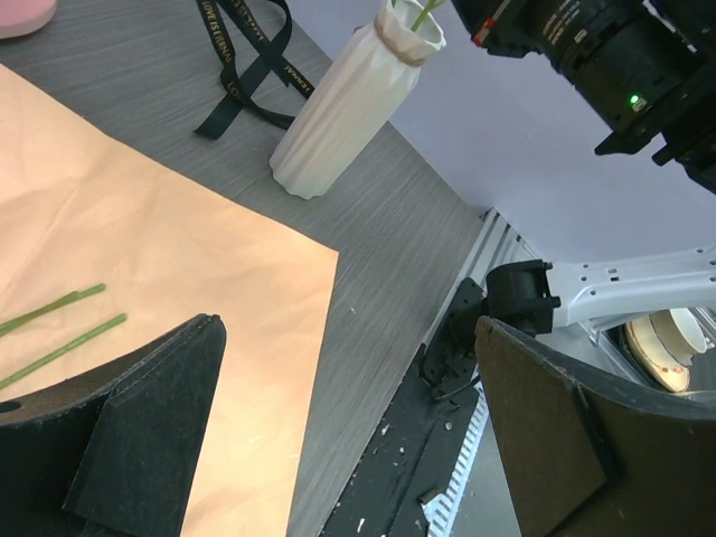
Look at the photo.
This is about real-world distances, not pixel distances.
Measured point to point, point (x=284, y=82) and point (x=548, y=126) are 40.9cm apart.
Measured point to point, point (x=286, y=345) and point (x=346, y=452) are 12.1cm apart.
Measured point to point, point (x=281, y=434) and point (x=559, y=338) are 52.4cm apart.
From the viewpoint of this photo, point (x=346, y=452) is 43.1cm away.
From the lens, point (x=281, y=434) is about 40.1cm away.
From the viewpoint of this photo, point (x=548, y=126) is 68.0cm away.
